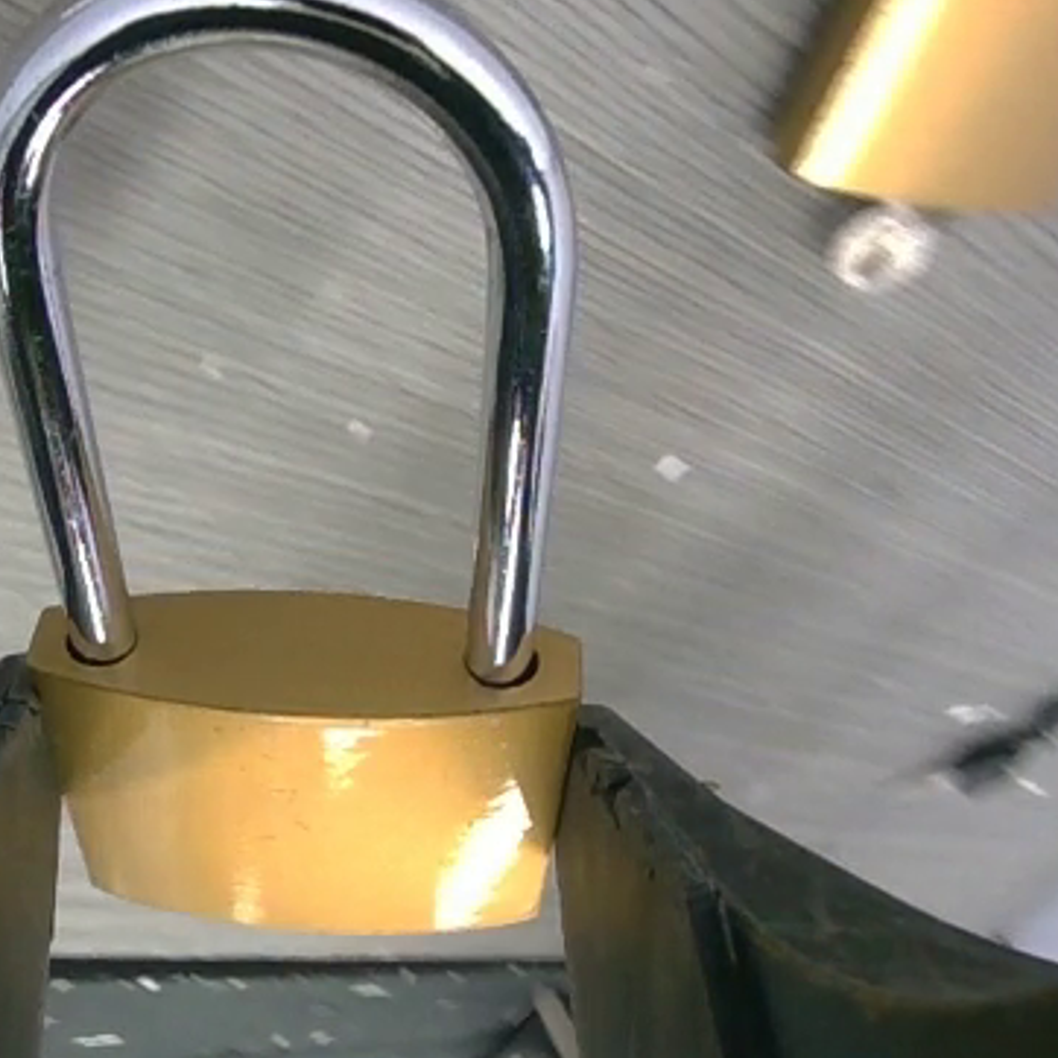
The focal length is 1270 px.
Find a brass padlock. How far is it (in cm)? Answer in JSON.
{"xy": [305, 737], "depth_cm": 12.2}
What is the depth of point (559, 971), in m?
0.464
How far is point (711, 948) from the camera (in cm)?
8.2
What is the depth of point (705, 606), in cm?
32.3
